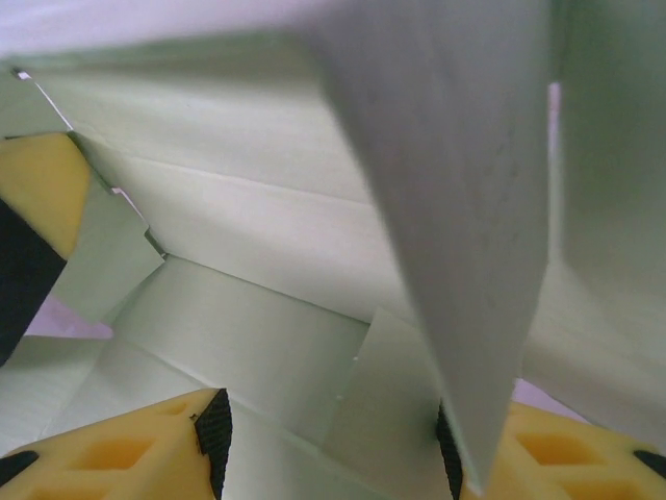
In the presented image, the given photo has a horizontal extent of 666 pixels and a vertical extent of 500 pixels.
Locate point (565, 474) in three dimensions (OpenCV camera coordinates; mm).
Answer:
(33, 31, 57)

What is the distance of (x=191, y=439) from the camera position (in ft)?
0.234

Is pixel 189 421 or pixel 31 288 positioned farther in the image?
pixel 31 288

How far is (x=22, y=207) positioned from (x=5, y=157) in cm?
1.3

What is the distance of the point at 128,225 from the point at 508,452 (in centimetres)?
14.6

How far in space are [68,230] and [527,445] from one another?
131mm

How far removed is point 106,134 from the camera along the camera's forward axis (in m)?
0.119

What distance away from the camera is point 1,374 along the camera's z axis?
13.6cm

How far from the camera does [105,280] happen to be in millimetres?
156

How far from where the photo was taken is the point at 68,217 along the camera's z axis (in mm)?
124

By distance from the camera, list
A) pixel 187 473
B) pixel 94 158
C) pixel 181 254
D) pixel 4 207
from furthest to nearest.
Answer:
1. pixel 181 254
2. pixel 94 158
3. pixel 4 207
4. pixel 187 473

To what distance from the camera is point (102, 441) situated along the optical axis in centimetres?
6.9

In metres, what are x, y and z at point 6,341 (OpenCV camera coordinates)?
(-0.092, 0.024, 0.114)

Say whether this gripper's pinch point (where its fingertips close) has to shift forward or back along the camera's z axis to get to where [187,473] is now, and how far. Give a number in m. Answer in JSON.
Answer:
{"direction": "back", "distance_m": 0.024}

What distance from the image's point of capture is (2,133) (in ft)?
0.387

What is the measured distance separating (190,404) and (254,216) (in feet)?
0.175

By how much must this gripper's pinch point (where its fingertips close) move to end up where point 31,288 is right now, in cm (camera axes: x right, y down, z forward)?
(-8.7, -2.6, 2.3)

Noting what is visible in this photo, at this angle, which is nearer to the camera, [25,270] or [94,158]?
[25,270]

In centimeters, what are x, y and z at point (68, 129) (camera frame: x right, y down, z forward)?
(-8.5, -4.0, 13.0)

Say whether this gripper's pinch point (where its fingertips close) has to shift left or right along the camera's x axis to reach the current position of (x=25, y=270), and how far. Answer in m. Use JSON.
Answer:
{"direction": "left", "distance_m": 0.088}

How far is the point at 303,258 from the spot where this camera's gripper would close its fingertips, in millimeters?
45

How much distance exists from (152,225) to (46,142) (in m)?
0.046

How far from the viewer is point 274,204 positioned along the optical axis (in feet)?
0.346

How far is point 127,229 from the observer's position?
15.5 centimetres

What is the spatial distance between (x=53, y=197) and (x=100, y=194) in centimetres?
2.4

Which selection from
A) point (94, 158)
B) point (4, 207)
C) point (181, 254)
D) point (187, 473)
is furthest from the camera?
point (181, 254)

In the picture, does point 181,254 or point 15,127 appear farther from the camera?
point 181,254
